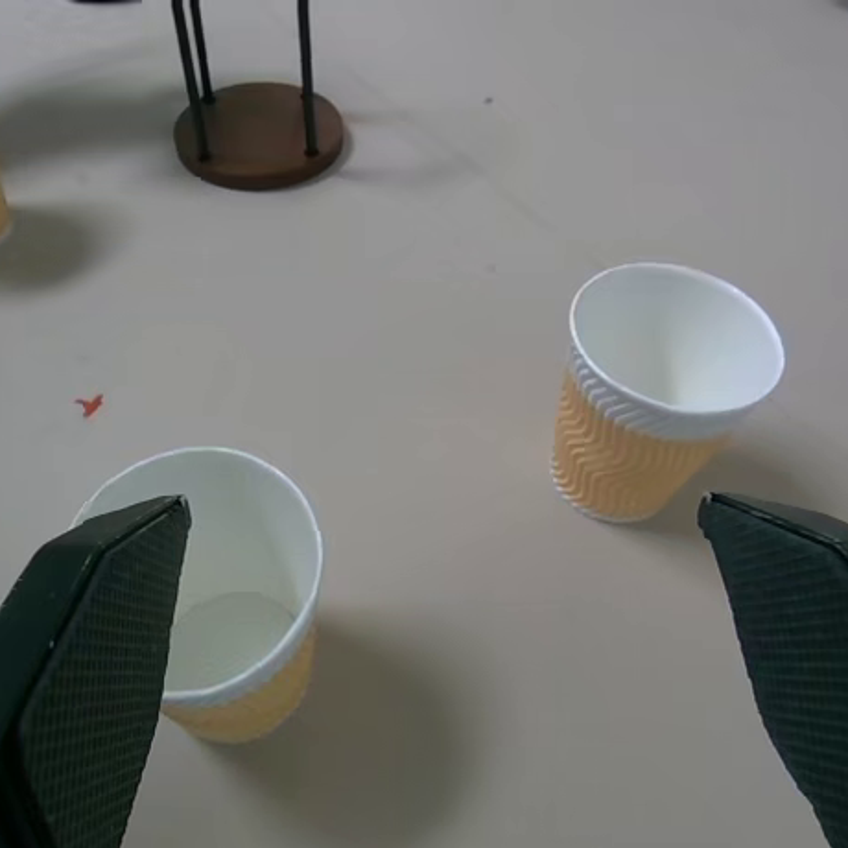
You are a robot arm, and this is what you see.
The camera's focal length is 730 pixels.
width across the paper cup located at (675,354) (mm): 61
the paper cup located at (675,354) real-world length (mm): 97
